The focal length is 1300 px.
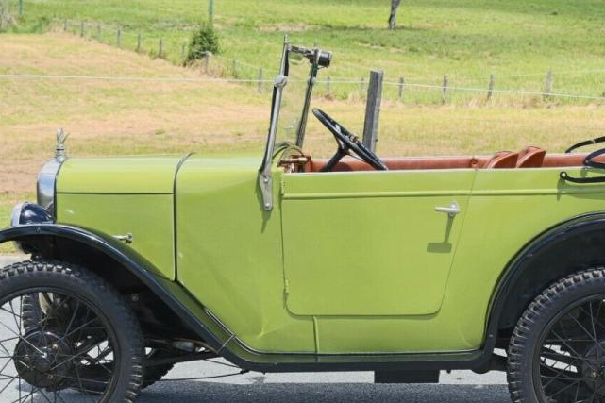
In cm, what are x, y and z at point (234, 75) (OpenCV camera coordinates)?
(-237, -442, 4585)

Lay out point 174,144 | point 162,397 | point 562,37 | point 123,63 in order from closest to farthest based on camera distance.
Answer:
point 162,397
point 174,144
point 123,63
point 562,37

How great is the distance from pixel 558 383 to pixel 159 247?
1815 millimetres

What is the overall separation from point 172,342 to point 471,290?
1383 millimetres

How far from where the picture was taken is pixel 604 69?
5122 cm

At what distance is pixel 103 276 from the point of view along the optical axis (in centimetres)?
575

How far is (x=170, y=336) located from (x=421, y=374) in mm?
1136

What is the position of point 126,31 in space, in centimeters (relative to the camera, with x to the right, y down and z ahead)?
(-941, -908, 7050)

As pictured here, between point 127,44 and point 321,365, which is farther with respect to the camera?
point 127,44

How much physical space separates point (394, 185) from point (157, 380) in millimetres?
1954

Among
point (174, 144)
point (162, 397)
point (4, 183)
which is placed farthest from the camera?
point (174, 144)

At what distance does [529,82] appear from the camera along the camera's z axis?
46182mm

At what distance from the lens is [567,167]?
5372mm

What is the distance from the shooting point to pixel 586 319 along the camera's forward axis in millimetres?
5607

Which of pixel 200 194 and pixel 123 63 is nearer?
pixel 200 194

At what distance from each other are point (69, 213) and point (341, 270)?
1.18 m

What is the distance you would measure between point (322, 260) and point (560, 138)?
65.8 ft

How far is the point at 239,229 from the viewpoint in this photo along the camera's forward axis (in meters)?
5.44

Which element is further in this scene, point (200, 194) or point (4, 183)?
point (4, 183)

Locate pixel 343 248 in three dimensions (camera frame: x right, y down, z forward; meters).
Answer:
(0.17, 0.20, 5.39)

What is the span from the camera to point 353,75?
51.9m

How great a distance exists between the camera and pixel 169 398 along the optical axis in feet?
21.3

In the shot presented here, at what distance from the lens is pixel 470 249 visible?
17.5 feet
